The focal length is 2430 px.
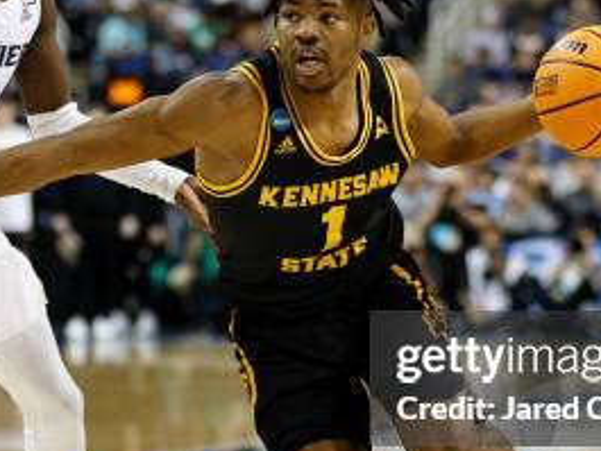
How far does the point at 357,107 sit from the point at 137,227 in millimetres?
15168

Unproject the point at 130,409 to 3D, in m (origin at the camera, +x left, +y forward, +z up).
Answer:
(1.00, 14.23, -1.08)

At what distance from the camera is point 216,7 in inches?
985

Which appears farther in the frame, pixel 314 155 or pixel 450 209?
pixel 450 209

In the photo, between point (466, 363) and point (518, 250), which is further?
point (518, 250)

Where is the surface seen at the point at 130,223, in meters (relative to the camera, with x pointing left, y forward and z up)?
(1.49, 21.30, 0.02)

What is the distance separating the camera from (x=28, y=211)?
18.6 meters

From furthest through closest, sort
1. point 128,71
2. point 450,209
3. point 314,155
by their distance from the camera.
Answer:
point 128,71, point 450,209, point 314,155

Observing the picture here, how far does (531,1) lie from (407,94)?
18103 millimetres

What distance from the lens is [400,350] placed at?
252 inches

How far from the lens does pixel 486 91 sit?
880 inches

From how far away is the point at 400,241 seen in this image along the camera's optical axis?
262 inches

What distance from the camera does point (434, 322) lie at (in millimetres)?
6483

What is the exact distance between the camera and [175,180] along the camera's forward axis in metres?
7.15

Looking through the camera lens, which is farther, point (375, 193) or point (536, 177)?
point (536, 177)

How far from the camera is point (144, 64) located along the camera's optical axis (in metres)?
23.4

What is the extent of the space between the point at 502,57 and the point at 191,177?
17038 millimetres

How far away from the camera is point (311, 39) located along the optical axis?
20.3ft

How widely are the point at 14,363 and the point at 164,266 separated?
15172mm

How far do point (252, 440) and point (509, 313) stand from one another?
20.5ft

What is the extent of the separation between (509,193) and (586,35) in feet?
44.8

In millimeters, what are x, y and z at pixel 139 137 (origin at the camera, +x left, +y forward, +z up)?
(403, 6078, 221)

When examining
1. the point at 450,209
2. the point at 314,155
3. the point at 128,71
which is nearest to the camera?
the point at 314,155
